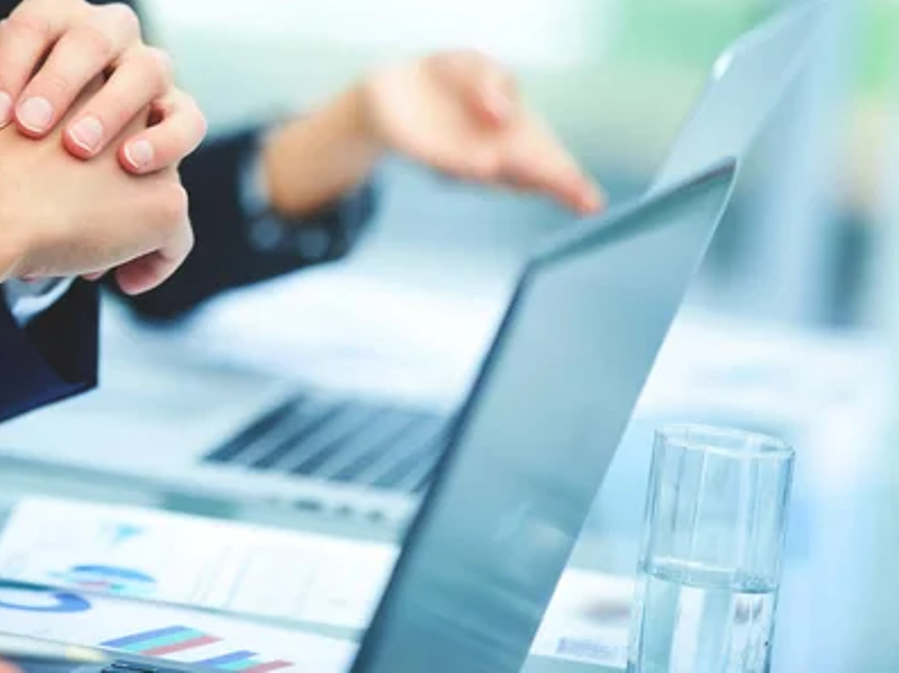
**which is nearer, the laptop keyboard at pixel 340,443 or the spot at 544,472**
spot at 544,472

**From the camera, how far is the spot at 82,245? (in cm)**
122.9

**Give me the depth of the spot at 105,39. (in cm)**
126.4

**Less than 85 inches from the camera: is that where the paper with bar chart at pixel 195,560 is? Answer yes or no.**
yes

